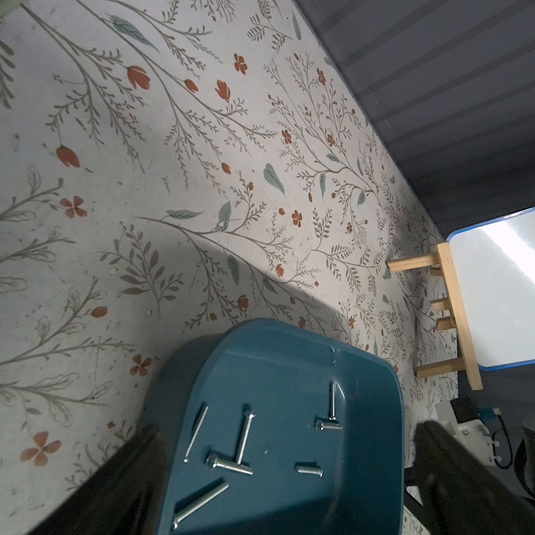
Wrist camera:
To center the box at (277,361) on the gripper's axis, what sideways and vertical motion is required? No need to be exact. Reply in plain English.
The alignment correction needed for the box at (277,361) in the tool frame is 1 centimetre left and 9 centimetres down.

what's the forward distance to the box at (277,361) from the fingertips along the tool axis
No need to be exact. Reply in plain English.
The box at (277,361) lies ahead of the gripper tips, along the gripper axis, by 13 centimetres.

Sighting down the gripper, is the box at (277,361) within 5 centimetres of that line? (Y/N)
N

